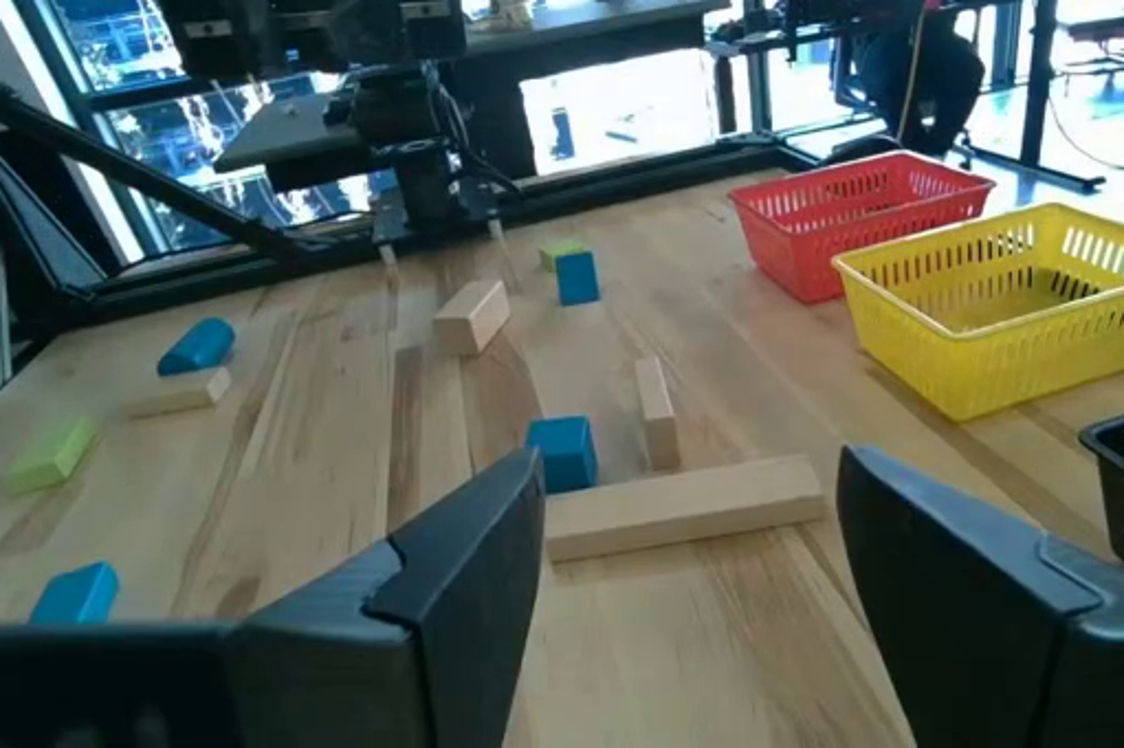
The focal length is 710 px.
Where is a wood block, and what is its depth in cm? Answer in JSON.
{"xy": [753, 496], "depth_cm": 30.9}
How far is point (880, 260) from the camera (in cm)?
41.0
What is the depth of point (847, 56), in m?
2.93
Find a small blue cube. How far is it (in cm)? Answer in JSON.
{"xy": [562, 438], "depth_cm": 33.8}
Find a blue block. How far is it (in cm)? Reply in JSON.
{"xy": [78, 597], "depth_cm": 31.1}
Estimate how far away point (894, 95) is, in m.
2.85
